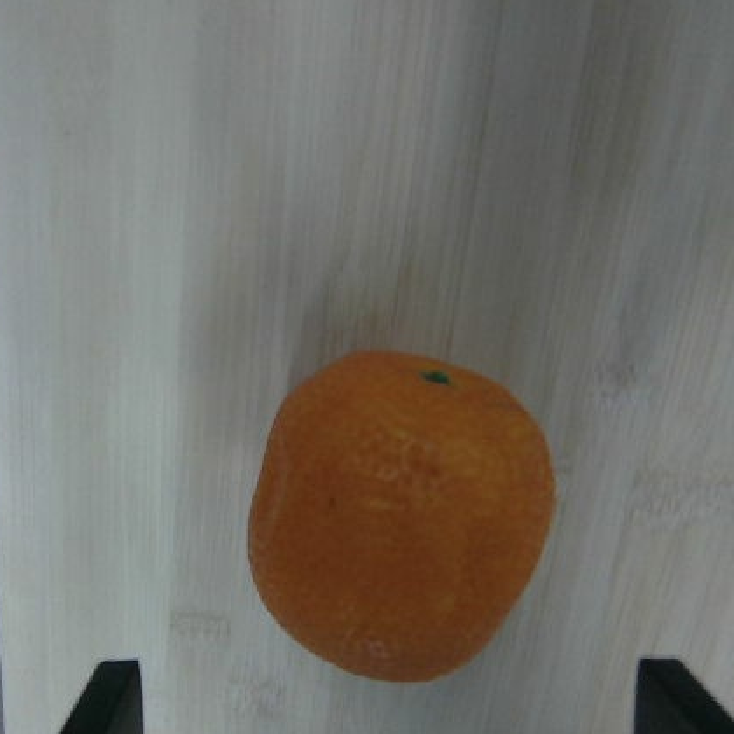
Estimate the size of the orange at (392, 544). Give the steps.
Real size ~ 7.4 cm
Endpoints: (361, 672), (439, 360)
Size in the image = sqrt((439 - 361)**2 + (672 - 360)**2) = 322 px
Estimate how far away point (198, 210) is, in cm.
19.8
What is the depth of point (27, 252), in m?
0.201
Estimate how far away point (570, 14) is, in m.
0.184
